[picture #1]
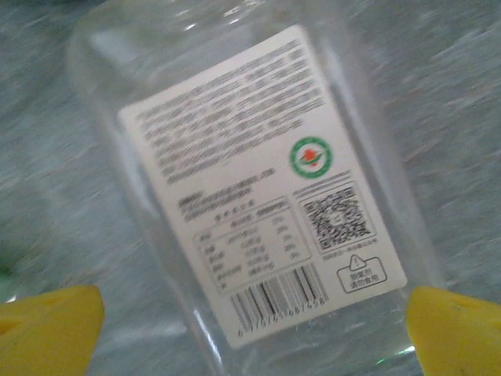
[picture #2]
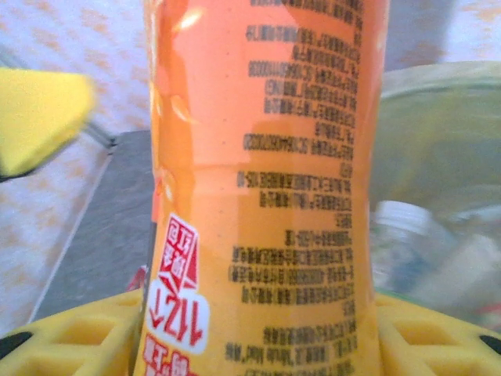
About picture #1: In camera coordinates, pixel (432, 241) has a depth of 144 mm.
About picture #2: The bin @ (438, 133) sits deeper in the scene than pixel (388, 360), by 158 mm.
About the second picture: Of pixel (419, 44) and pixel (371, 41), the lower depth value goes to pixel (371, 41).
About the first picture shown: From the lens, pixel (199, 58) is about 140 mm away.
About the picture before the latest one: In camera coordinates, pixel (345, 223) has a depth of 145 mm.
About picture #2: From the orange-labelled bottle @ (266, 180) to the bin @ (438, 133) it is 214 mm.
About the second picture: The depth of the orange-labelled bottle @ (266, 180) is 52 mm.
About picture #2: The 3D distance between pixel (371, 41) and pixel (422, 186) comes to 237 mm.
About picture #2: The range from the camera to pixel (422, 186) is 264 mm.
